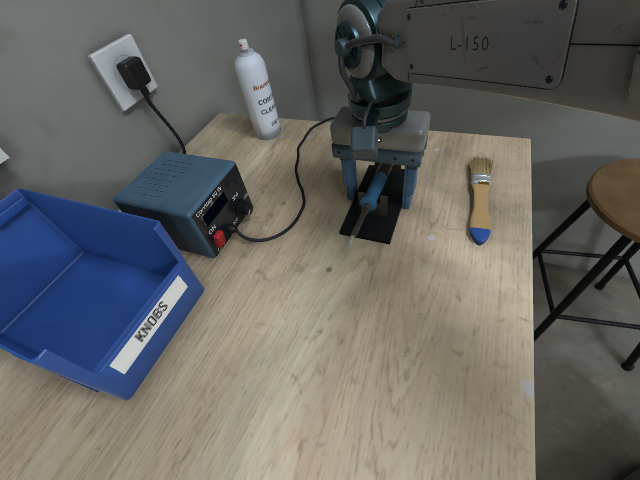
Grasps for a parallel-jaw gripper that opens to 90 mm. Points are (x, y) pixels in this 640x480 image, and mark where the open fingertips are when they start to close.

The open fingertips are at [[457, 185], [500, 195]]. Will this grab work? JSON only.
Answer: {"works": true}

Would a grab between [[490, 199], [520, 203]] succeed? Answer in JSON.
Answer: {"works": false, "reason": "misses"}

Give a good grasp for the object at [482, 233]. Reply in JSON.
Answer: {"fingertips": [[462, 196], [497, 200]]}

